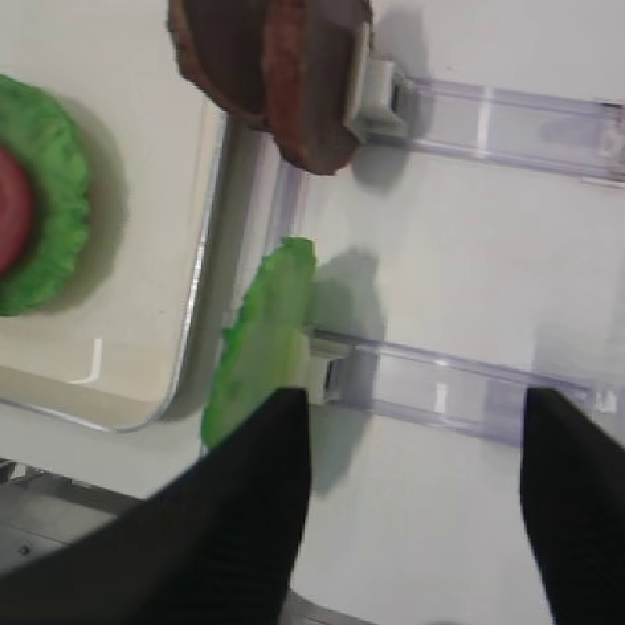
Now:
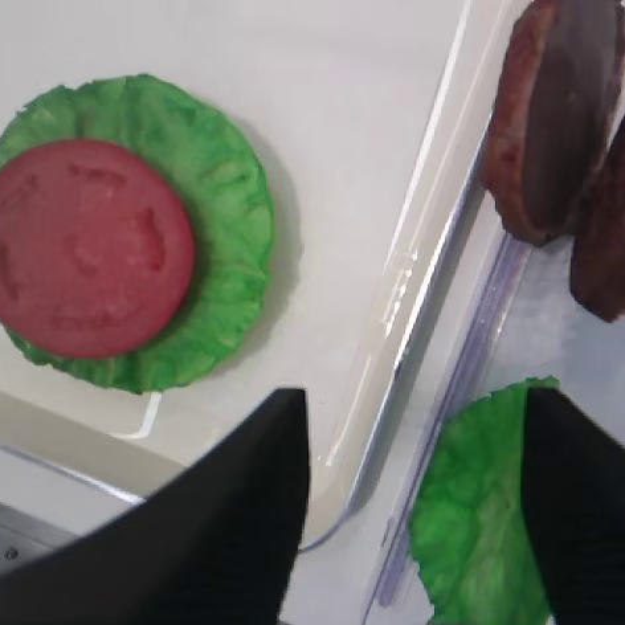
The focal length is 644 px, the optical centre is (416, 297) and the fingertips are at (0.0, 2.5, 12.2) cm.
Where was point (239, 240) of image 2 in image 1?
[63, 182]
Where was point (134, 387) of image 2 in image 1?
[1, 312]
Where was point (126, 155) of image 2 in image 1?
out of view
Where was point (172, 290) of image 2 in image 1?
[14, 229]
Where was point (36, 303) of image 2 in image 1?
out of view
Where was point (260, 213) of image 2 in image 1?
[76, 158]
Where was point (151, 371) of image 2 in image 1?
[14, 298]
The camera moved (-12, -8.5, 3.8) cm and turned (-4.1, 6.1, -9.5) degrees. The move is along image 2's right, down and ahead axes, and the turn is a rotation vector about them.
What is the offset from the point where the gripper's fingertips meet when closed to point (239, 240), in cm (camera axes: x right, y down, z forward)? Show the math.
Match in image 1: (63, 182)
Lens distortion: small
Without the rotation = (63, 182) rotated by (4.1, -6.1, 9.5) degrees = (-9, 56)
Shift in x = -9 − 239 = -248 px
Pixels from centre = -9 − 416 = -425 px
Depth = (focal length × move right − pixels from centre × move ahead) ÷ shift = (644 × (-12) − (-425) × 3.8) ÷ (-248) = (-7728 − (-1615)) ÷ (-248) = -6113 ÷ (-248) = 24.6 cm
Right of the camera = (x − centre x) × depth ÷ focal length = (239 − 416) × 24.6 ÷ 644 = -6.8 cm
Down from the camera = (y − centre y) × depth ÷ focal length = (240 − 297) × 24.6 ÷ 644 = -2.2 cm
Offset = (right, down, depth) − fingertips = (-6.8, -2.2, 24.6) − (0.0, 2.5, 12.2) = (-6.8, -4.7, 12.4) cm
Would closing now pinch that exact spot? no
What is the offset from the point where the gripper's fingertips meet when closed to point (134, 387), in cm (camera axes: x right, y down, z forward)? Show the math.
Match in image 1: (1, 312)
Lens distortion: small
Without the rotation = (1, 312) rotated by (4.1, -6.1, 9.5) degrees = (-98, 185)
Shift in x = -98 − 134 = -232 px
Pixels from centre = -98 − 416 = -514 px
Depth = (focal length × move right − pixels from centre × move ahead) ÷ shift = (644 × (-12) − (-514) × 3.8) ÷ (-232) = (-7728 − (-1953.2)) ÷ (-232) = -5774.8 ÷ (-232) = 24.9 cm
Right of the camera = (x − centre x) × depth ÷ focal length = (134 − 416) × 24.9 ÷ 644 = -10.9 cm
Down from the camera = (y − centre y) × depth ÷ focal length = (387 − 297) × 24.9 ÷ 644 = 3.5 cm
Offset = (right, down, depth) − fingertips = (-10.9, 3.5, 24.9) − (0.0, 2.5, 12.2) = (-10.9, 1.0, 12.7) cm
Would closing now pinch that exact spot? no
